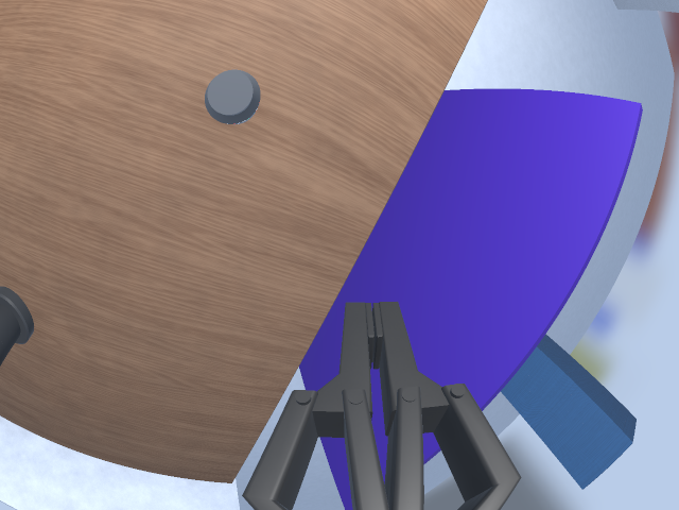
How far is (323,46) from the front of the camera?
22.8cm

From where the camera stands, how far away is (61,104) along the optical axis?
161mm

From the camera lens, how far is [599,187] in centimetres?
33.4

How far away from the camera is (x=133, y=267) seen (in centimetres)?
26.2

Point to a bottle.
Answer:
(232, 97)

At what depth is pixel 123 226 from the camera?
0.241 metres

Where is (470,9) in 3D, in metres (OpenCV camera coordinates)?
(0.164, -0.307, 0.238)

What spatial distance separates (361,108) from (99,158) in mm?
275

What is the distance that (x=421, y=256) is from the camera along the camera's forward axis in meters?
0.704

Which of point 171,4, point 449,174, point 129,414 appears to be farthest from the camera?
point 449,174

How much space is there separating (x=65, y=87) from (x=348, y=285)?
918mm

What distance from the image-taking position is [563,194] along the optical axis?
15.72 inches

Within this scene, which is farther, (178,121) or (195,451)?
(195,451)

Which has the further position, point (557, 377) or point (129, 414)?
point (557, 377)

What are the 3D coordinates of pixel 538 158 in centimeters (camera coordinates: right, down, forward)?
(40.3, -19.4, 46.1)

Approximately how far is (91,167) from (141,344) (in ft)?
0.753

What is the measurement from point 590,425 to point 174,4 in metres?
1.985

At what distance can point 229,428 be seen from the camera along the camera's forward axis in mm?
421
